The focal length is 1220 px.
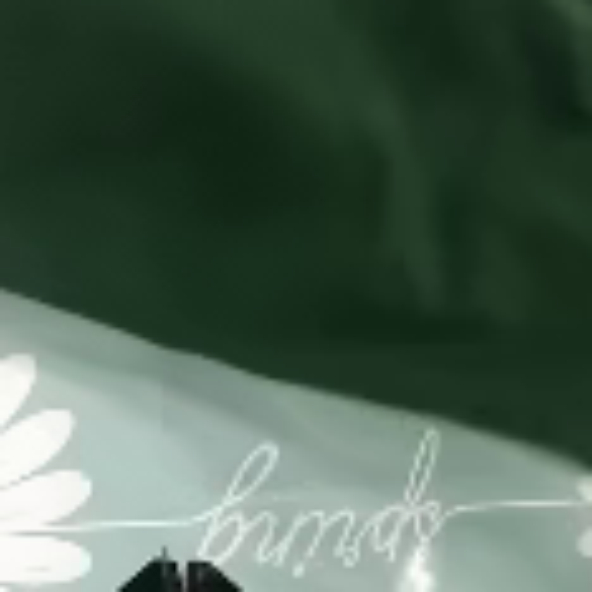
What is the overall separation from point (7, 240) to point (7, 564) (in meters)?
0.09

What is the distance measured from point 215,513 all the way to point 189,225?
8.6cm

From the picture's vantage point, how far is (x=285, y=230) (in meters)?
0.38

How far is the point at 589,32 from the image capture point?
1.483 feet

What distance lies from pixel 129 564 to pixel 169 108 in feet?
0.43

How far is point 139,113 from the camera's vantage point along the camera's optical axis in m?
0.35

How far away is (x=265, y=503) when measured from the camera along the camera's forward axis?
37.1 centimetres

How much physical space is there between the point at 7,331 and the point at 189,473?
7.0 cm

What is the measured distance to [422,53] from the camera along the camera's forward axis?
41.4 centimetres

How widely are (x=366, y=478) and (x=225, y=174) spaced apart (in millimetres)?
108

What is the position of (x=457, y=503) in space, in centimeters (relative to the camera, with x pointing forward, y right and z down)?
(41.4, 5.5, 7.1)

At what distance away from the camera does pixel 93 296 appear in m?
0.34

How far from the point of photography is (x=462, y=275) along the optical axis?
0.42m

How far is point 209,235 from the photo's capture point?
364 millimetres

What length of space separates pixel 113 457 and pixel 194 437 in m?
0.03

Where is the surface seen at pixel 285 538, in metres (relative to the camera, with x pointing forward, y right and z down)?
(0.374, -0.003, 0.075)

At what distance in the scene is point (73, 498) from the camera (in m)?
0.34

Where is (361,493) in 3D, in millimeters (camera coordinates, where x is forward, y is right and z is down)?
(391, 21, 64)
